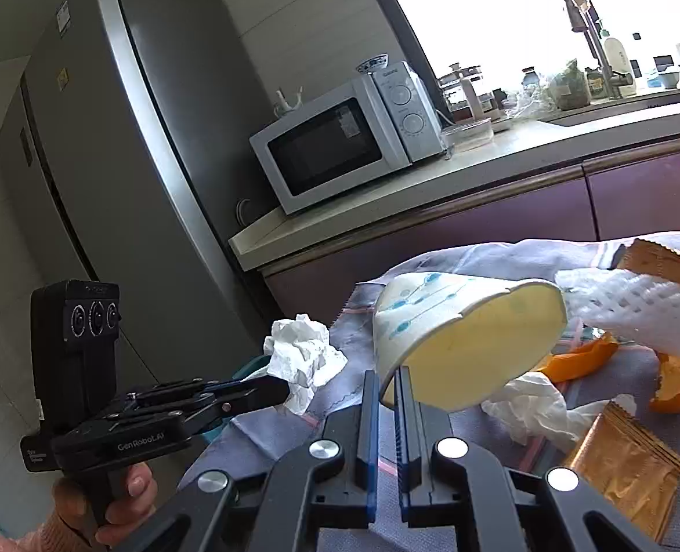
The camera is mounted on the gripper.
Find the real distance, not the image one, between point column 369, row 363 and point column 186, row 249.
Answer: 0.574 metres
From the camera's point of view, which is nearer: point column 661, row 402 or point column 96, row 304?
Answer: point column 661, row 402
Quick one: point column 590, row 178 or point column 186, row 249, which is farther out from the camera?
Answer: point column 186, row 249
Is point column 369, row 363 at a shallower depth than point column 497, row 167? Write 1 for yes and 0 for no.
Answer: 1
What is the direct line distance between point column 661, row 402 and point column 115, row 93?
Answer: 1.001 metres
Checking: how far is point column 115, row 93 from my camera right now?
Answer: 0.628 metres
